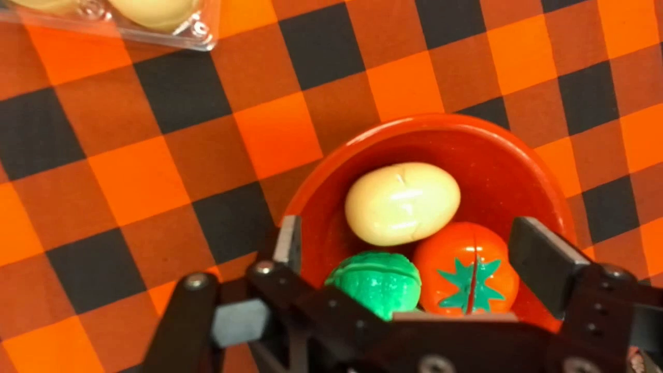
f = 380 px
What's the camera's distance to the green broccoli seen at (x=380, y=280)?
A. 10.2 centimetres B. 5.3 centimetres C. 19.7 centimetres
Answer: C.
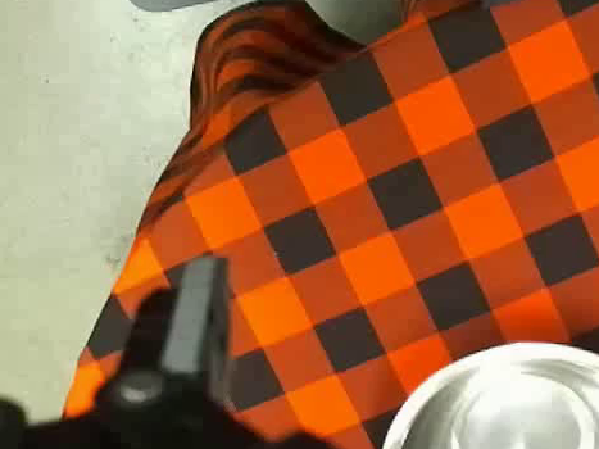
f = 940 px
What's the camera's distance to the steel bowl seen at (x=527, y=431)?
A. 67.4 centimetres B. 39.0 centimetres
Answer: A.
